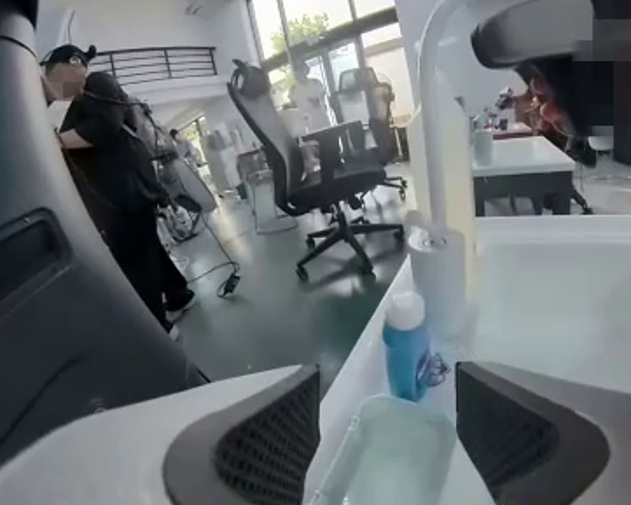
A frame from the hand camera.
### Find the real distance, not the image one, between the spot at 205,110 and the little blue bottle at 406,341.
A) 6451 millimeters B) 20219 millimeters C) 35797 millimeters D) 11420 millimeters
A

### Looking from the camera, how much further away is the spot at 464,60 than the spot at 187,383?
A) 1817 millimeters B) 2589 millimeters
B

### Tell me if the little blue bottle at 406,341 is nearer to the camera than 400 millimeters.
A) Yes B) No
A

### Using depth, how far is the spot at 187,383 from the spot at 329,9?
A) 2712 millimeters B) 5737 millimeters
B

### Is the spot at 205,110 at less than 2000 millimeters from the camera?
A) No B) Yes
A

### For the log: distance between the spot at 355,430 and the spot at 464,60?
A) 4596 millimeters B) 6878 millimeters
A

